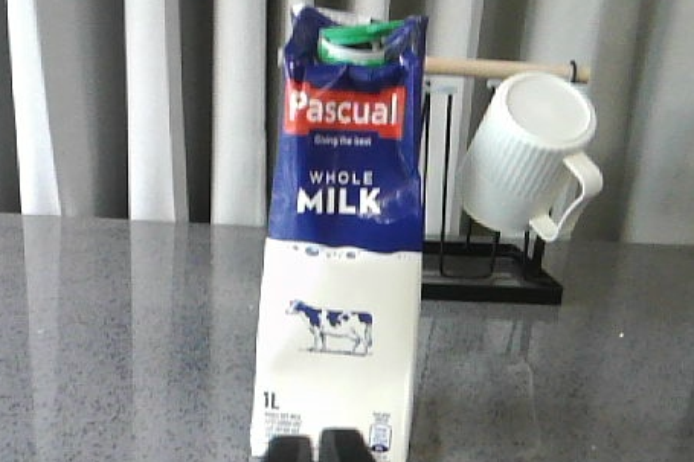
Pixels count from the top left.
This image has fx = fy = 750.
- Would the cup @ (522, 160) make it through a 0.2 m-wide passage? True or false?
- True
- What's the depth of the cup @ (522, 160) in this frame (m)? Round it.
- Roughly 0.54 m from the viewpoint.
